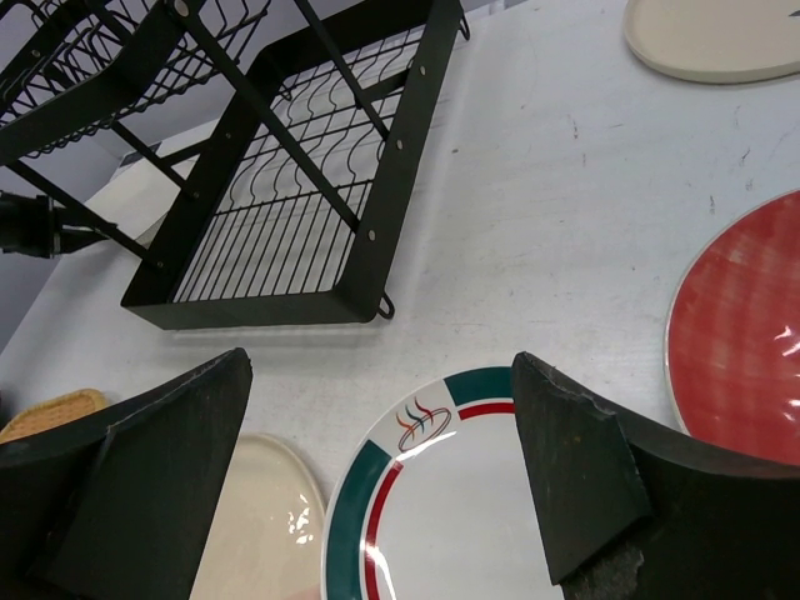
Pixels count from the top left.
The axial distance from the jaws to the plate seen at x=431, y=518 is 6 mm.
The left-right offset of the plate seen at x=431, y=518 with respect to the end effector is 25 mm to the right.
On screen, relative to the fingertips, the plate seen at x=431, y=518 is lower.
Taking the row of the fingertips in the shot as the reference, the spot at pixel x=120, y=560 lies below it.
